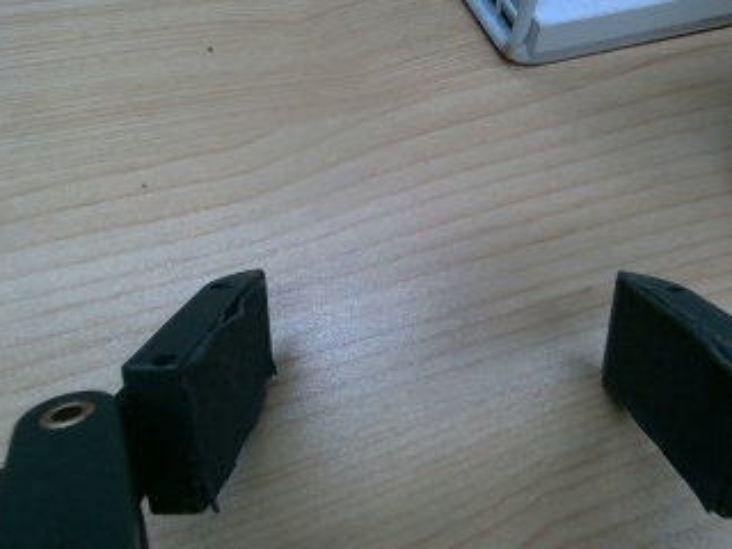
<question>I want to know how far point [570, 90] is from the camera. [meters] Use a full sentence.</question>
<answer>The estimated depth of point [570, 90] from the camera is 0.144 meters.</answer>
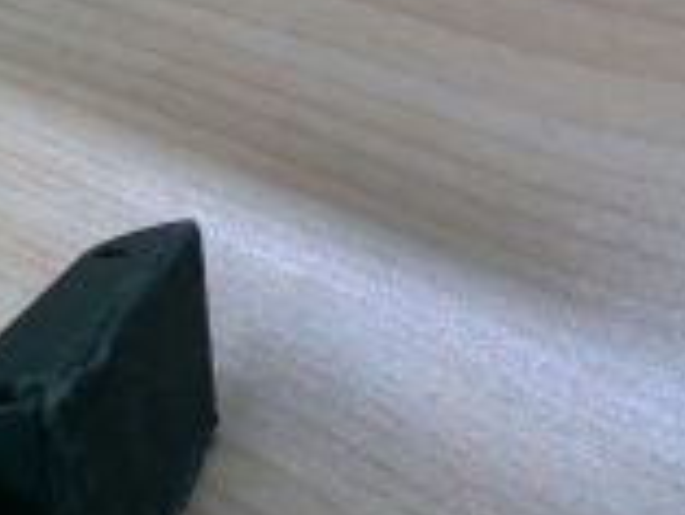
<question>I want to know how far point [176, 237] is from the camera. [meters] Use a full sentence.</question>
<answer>The estimated depth of point [176, 237] from the camera is 0.087 meters.</answer>
